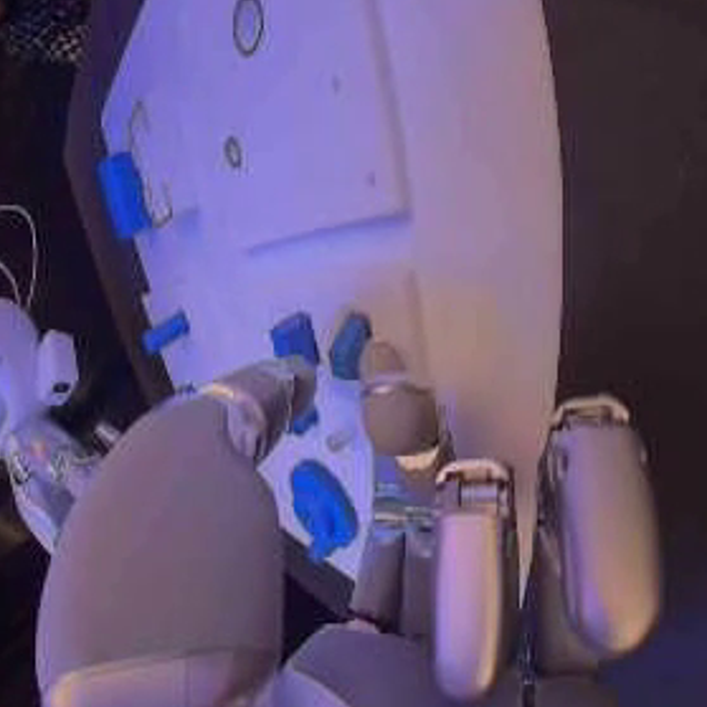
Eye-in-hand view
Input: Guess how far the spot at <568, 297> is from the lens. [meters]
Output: The depth is 0.098 meters.
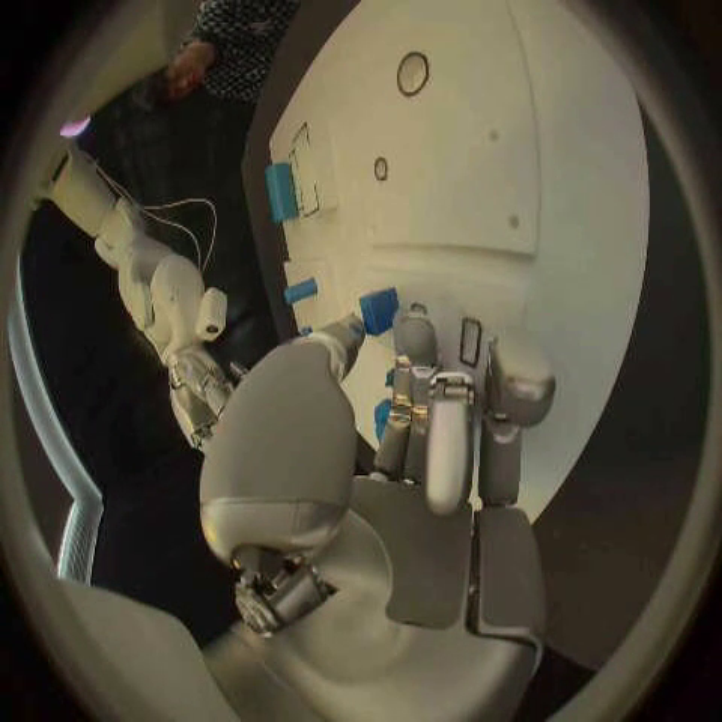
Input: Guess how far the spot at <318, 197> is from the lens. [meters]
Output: The depth is 0.150 meters.
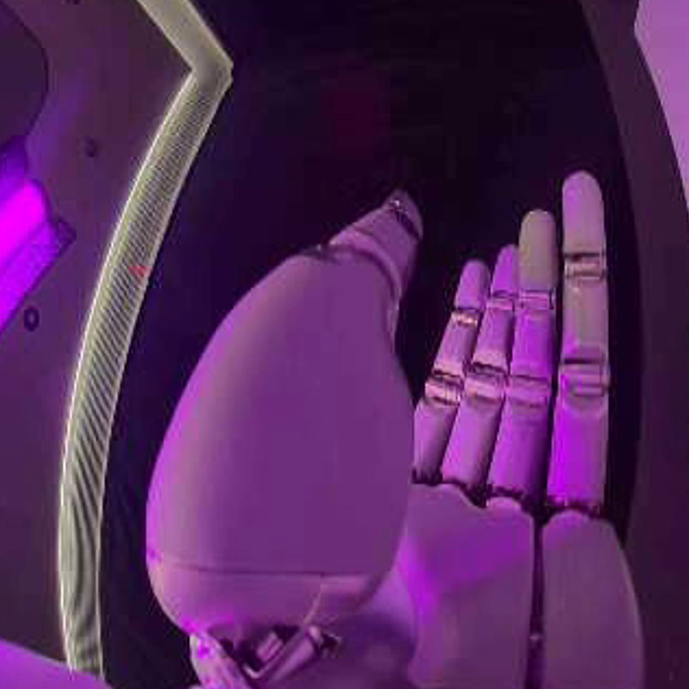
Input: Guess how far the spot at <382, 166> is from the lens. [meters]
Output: The depth is 0.710 meters.
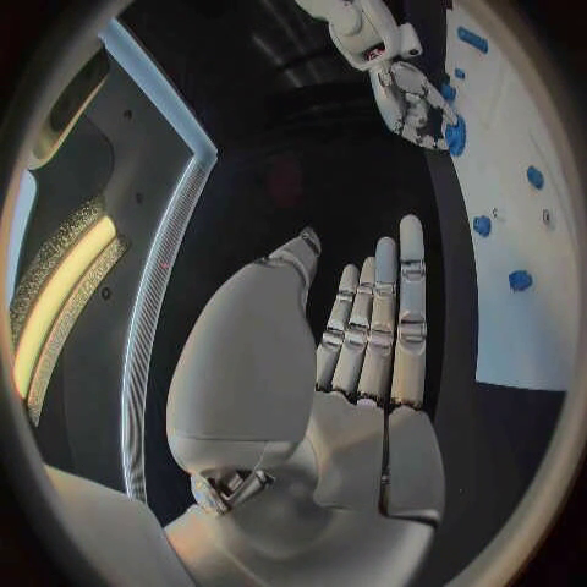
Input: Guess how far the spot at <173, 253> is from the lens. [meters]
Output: The depth is 1.048 meters.
